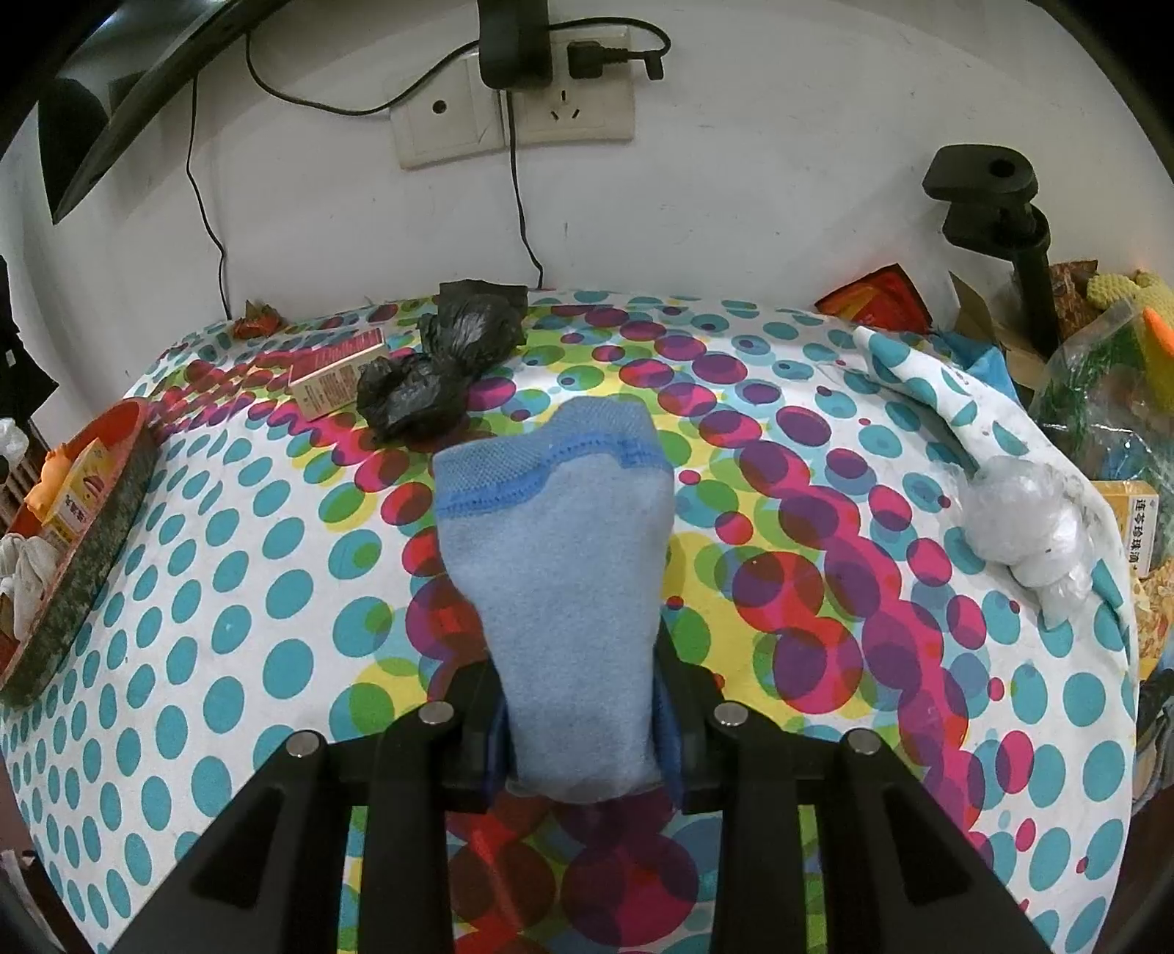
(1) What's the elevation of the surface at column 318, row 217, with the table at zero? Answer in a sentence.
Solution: It's 0.099 metres up.
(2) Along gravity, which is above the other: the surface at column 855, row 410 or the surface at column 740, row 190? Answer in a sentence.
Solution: It's the surface at column 740, row 190.
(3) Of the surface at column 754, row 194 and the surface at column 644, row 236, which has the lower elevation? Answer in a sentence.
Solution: The surface at column 644, row 236 is lower.
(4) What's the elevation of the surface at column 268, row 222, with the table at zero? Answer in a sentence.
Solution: Its height is 0.115 metres.
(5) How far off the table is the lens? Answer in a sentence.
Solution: It's 0.127 metres up.
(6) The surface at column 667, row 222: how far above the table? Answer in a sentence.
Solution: Its height is 0.055 metres.
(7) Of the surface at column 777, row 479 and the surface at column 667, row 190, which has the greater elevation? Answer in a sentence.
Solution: It's the surface at column 667, row 190.
